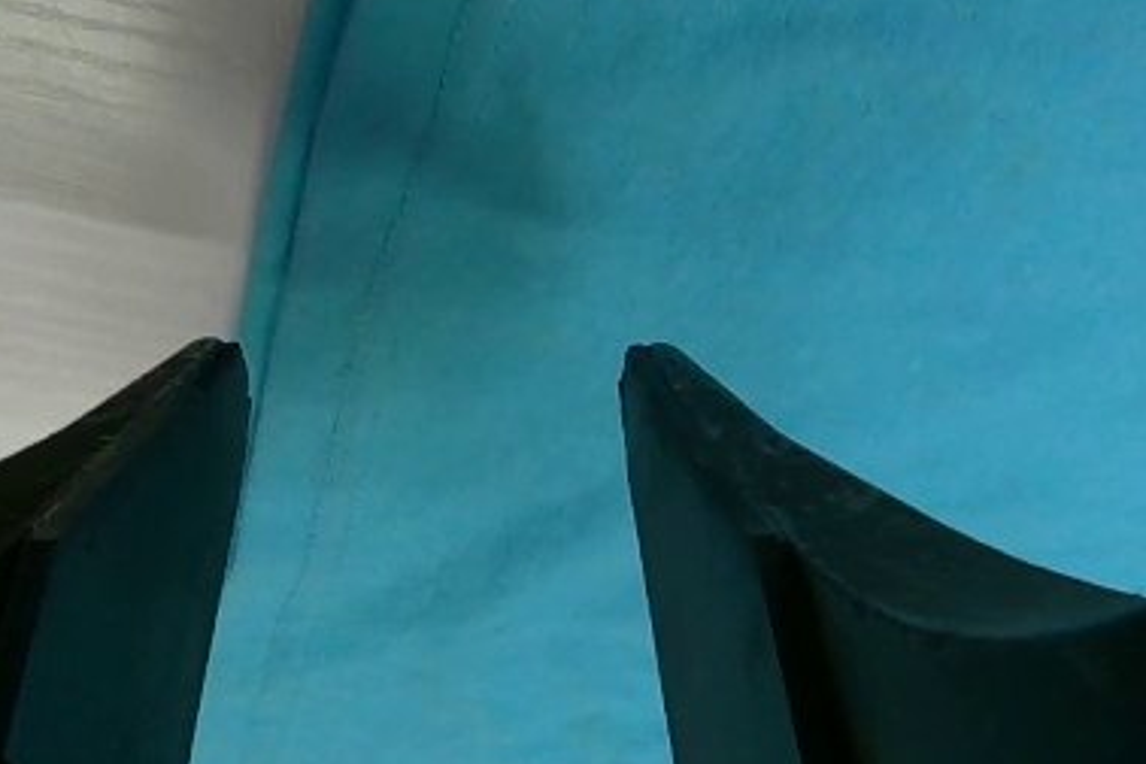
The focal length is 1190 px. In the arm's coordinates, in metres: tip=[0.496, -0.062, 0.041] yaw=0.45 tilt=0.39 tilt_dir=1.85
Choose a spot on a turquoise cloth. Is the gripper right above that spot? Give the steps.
Turquoise cloth: pixel (744, 46)
Where the gripper would land: (426, 273)
Error right in the image ~ 0.042 m
Error up in the image ~ 0.033 m
Image right, in the arm's axes = (cos(yaw), sin(yaw)) = (cos(0.45), sin(0.45)) = (0.900, 0.435)
Image up, in the arm's axes = (-sin(yaw), cos(yaw)) = (-0.435, 0.900)
Move = error right * image right + error up * image up = 0.042 * (0.900, 0.435) + 0.033 * (-0.435, 0.900) = (0.023, 0.048) m
Goal = tip + move = (0.496, -0.062) + (0.023, 0.048) = (0.519, -0.014) m
Distance to move = sqrt(0.023**2 + 0.048**2) = 0.053 m
Lined up (within 0.02 m)? 0.053 >= 0.02, so no
